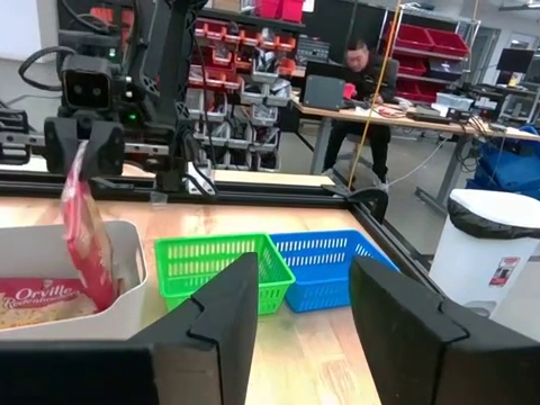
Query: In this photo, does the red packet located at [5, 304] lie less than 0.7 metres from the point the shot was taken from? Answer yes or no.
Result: Yes
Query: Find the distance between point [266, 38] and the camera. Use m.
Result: Roughly 2.19 metres
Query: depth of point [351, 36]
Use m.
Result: Roughly 4.17 metres
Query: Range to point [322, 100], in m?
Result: Roughly 2.32 metres
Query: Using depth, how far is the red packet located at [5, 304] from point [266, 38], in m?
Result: Roughly 2.16 metres
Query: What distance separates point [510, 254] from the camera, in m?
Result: Roughly 1.60 metres
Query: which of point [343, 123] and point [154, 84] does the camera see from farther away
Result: Point [343, 123]
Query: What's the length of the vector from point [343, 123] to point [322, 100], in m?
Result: Roughly 0.47 metres
